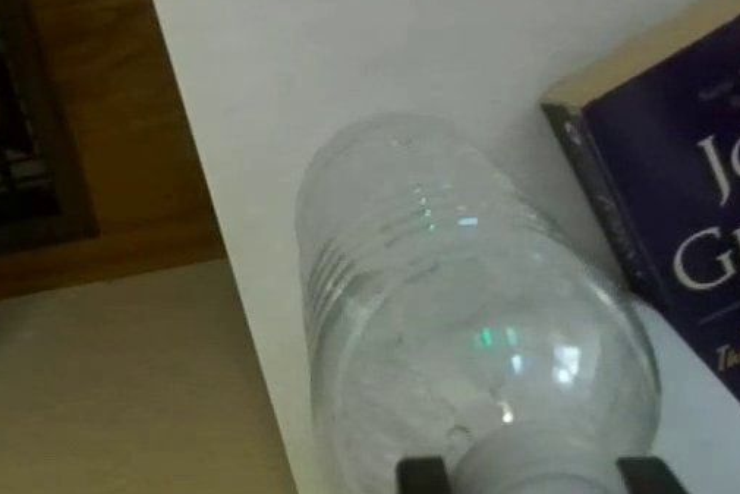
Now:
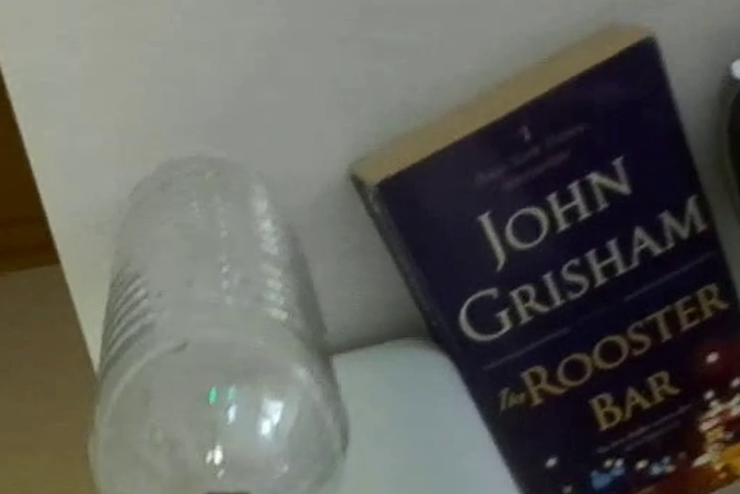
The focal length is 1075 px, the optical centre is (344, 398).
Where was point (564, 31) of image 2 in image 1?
out of view
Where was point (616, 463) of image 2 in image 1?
out of view
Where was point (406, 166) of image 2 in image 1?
[618, 84]
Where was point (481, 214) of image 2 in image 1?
[703, 139]
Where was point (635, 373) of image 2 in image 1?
out of view
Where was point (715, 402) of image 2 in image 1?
out of view
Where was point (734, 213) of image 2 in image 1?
out of view
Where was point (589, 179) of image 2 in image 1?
out of view
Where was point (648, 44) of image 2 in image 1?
out of view
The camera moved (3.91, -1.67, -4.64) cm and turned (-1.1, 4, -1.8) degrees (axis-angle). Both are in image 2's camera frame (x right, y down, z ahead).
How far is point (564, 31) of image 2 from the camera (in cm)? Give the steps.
In image 1: out of view, so can't triangulate
Depth ≈ 36.9 cm
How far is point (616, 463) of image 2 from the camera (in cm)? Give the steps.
In image 1: out of view, so can't triangulate
Depth ≈ 43.3 cm
